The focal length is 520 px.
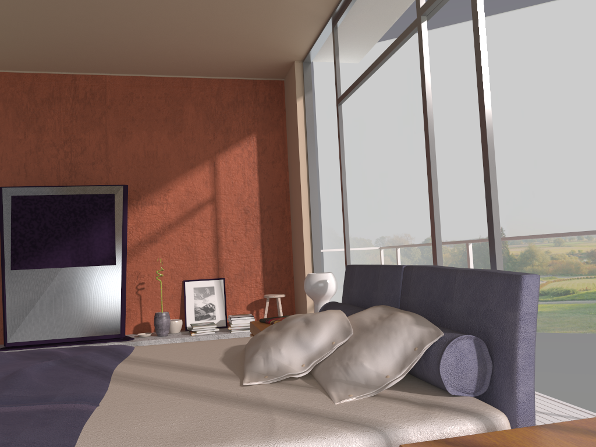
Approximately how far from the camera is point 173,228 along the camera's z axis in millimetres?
5787

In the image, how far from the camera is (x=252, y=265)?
5.96 meters

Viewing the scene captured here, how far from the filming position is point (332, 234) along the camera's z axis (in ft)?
77.7

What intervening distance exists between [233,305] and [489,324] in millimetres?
4466

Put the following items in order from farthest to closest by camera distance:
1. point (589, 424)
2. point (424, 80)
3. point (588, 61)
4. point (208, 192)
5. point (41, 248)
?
point (588, 61) > point (208, 192) > point (41, 248) > point (424, 80) > point (589, 424)

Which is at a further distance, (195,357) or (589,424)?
(195,357)

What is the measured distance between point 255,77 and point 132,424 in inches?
204

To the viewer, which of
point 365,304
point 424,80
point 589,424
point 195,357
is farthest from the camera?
point 424,80

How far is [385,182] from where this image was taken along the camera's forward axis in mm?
22657

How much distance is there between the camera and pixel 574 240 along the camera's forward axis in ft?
63.4

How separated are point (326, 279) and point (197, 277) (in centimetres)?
282

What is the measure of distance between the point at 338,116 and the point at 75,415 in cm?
362

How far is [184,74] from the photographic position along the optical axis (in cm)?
590

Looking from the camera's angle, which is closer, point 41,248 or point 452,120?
point 41,248

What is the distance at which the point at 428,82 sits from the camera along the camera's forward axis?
2963 millimetres

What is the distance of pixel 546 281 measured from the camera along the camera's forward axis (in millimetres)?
19675

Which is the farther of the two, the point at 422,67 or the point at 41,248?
the point at 41,248

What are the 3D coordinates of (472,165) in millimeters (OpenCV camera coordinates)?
(7109, -2385, 21048)

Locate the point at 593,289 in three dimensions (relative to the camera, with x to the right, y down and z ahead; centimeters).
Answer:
(1086, 243, 1898)

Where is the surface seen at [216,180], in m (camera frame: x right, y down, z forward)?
(-0.93, -0.50, 5.94)

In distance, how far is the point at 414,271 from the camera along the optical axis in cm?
225

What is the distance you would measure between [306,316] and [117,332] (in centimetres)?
355

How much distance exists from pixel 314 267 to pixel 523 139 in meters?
17.5
